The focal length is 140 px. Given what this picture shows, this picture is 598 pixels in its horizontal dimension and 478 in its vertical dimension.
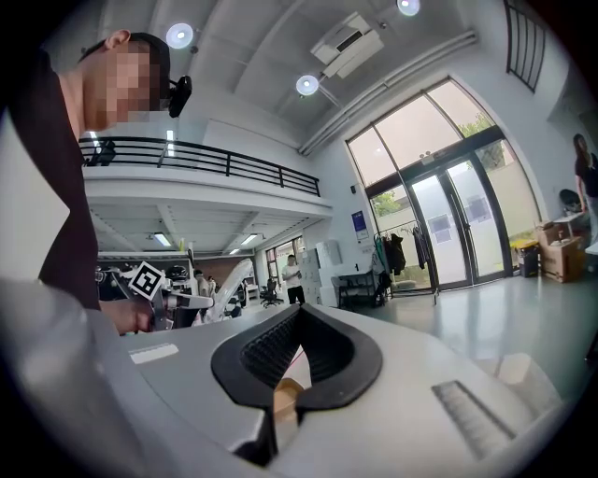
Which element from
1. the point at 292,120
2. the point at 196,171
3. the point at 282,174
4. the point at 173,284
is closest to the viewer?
the point at 173,284

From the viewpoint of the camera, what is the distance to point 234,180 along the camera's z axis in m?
2.250

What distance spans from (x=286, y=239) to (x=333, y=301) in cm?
283.9

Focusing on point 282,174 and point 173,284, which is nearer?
point 173,284

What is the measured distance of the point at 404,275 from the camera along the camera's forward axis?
2.635 metres

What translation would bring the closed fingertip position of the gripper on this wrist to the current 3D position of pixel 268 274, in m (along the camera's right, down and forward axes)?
(-1.253, 1.403, 5.071)

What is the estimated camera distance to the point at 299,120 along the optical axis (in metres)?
3.956

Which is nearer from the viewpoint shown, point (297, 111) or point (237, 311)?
point (237, 311)

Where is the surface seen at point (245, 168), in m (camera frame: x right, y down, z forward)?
(-1.237, -1.476, 2.794)

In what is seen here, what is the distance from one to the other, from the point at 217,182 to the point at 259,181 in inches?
40.31

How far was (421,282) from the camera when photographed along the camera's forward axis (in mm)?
2331

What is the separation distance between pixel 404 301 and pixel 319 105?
5.691 metres

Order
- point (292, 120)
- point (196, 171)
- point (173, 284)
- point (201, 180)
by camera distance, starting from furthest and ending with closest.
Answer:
1. point (292, 120)
2. point (196, 171)
3. point (201, 180)
4. point (173, 284)

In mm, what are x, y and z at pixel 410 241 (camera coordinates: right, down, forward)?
(2248, 115, 2489)

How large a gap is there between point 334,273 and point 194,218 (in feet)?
11.817

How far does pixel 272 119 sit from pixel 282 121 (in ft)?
1.245

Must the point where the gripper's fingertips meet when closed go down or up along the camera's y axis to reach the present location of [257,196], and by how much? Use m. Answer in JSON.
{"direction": "up", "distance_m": 0.790}

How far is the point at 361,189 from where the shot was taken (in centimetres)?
315.4

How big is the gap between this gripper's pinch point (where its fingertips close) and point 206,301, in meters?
0.286

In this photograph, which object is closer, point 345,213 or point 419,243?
point 419,243

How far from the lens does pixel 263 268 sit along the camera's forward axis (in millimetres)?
5175

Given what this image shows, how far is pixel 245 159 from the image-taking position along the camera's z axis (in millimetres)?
2855

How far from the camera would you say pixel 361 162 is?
11.147 ft

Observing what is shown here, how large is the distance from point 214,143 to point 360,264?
4.400 meters

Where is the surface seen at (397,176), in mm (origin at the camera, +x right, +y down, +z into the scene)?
(2137, -1317, 2658)

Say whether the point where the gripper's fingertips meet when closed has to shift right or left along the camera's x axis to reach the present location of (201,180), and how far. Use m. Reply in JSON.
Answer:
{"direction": "left", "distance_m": 1.592}

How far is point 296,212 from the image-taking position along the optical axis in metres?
3.086
